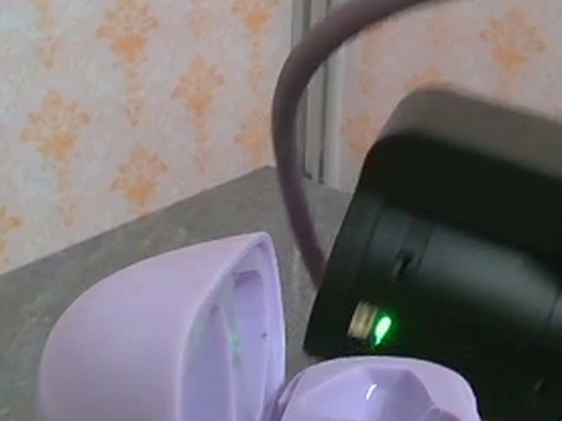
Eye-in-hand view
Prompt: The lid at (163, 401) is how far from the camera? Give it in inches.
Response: It's about 2.1 in away.

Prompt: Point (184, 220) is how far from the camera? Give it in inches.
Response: It's about 27.2 in away.

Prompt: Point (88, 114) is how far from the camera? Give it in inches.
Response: It's about 24.6 in away.

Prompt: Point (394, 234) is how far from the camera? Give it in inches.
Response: It's about 6.4 in away.

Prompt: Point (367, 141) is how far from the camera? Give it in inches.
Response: It's about 31.2 in away.

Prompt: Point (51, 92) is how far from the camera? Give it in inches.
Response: It's about 23.5 in away.

